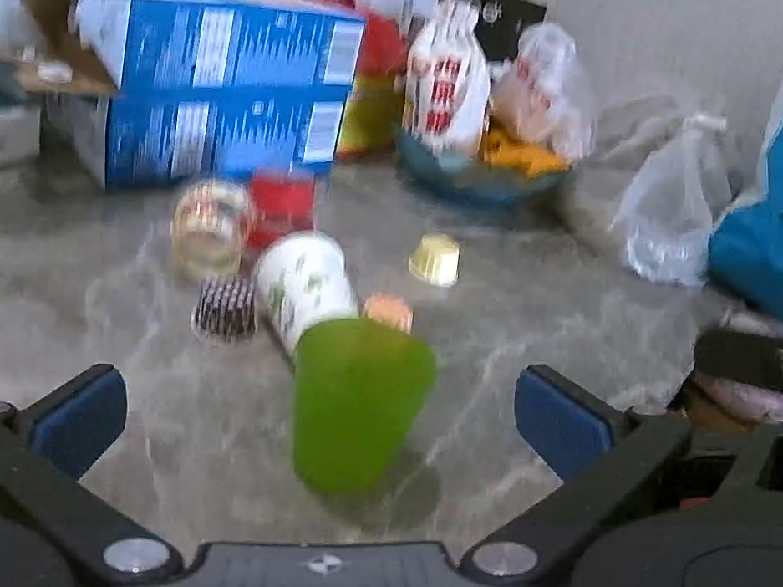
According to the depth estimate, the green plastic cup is 0.302 m from the camera.
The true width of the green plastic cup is 0.066 m.
